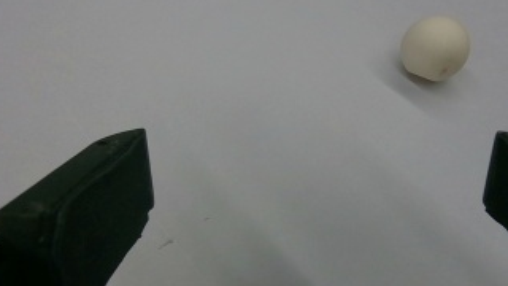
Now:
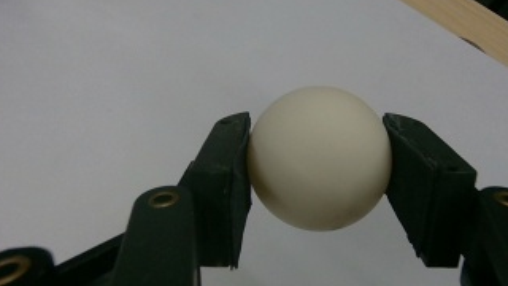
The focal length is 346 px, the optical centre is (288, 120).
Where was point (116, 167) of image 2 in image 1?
[250, 25]
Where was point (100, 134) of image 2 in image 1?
[235, 5]
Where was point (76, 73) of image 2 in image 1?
out of view
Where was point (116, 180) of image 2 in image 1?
[251, 32]
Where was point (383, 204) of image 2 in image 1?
[472, 71]
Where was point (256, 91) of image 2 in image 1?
out of view
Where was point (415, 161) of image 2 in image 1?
on the gripper
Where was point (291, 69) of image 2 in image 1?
out of view
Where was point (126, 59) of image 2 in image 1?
out of view
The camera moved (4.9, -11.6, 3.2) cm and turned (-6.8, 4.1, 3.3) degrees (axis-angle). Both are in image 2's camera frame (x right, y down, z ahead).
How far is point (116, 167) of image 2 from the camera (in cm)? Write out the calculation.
In image 1: (250, 25)
Lens distortion: small
Corrected for the turn = (250, 25) rotated by (6.8, -4.1, -3.3) degrees = (216, -19)
Shift in y = -19 - 167 = -186 px
Pixels from centre = -19 - 120 = -139 px
Depth = (focal length · move down - pixels from centre · move ahead) / shift = (346 · (-11.6) - (-139) · 3.2) / (-186) = (-4013.6 - (-444.8)) / (-186) = -3568.8 / (-186) = 19.2 cm
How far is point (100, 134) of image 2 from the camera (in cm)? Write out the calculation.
In image 1: (235, 5)
Lens distortion: small
Corrected for the turn = (235, 5) rotated by (6.8, -4.1, -3.3) degrees = (198, -41)
Shift in y = -41 - 134 = -175 px
Pixels from centre = -41 - 120 = -161 px
Depth = (focal length · move down - pixels from centre · move ahead) / shift = (346 · (-11.6) - (-161) · 3.2) / (-175) = (-4013.6 - (-515.2)) / (-175) = -3498.4 / (-175) = 20.0 cm
